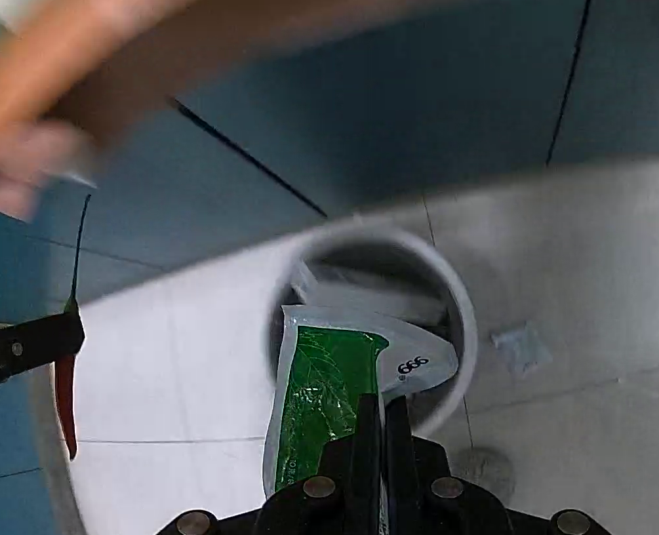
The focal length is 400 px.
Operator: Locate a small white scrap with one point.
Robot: column 519, row 347
